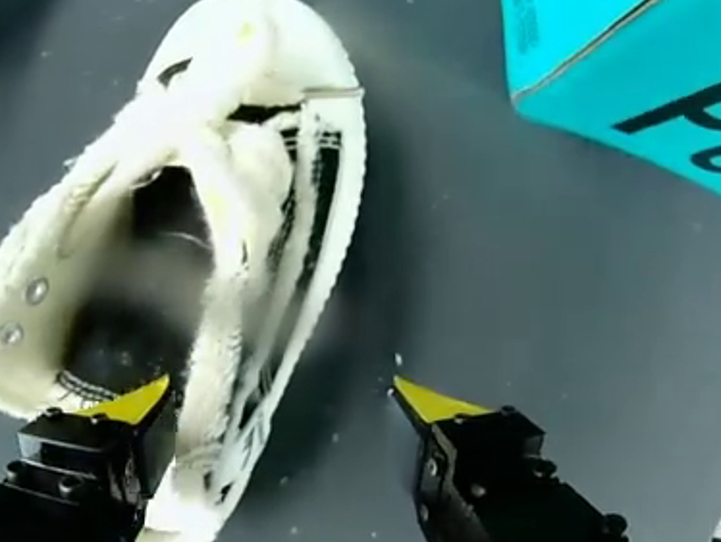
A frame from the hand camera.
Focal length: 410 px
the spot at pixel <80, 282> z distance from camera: 107 millimetres
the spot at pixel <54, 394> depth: 105 millimetres
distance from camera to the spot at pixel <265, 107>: 110 millimetres
